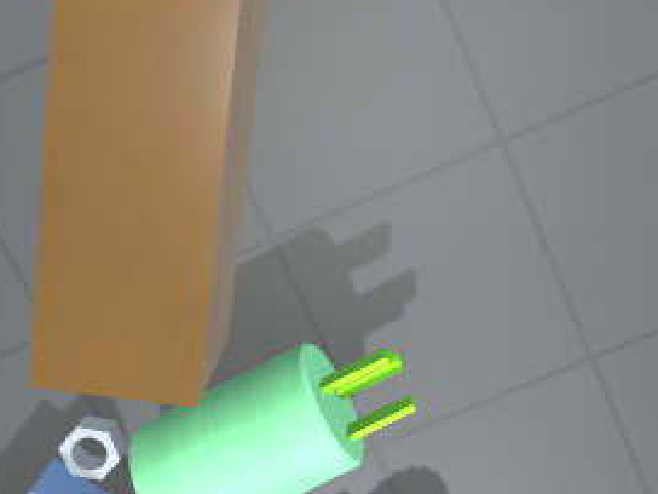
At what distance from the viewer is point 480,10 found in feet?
0.728

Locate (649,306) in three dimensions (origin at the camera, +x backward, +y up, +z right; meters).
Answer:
(-0.238, -0.014, 0.077)

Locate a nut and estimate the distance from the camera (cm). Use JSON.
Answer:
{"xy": [85, 461], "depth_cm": 25.4}

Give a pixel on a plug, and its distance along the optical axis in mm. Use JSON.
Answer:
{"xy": [257, 441], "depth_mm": 219}

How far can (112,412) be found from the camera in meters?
0.254

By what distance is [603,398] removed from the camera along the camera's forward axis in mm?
245

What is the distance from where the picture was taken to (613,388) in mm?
244

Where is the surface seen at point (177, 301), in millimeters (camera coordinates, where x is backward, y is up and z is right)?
(-202, -11, -30)

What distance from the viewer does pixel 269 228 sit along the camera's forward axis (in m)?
0.239

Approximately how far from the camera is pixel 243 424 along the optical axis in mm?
221

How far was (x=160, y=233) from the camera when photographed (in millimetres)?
198

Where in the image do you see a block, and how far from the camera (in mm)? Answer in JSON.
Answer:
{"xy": [143, 170], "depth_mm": 195}

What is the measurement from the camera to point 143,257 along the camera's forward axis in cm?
20.0
